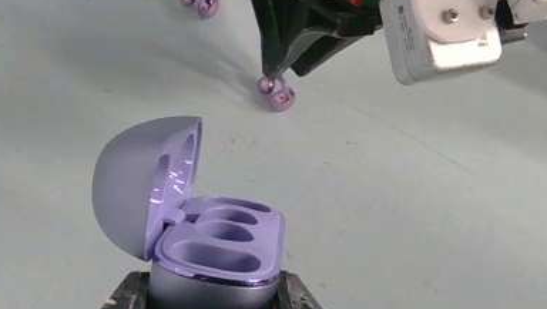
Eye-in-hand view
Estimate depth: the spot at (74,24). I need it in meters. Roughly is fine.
Maybe 0.43 meters.

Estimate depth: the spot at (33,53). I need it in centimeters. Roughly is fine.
Around 41 centimeters.

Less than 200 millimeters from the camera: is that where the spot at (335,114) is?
nope

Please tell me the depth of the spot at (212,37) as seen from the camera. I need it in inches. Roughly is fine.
Depth: 18 inches.

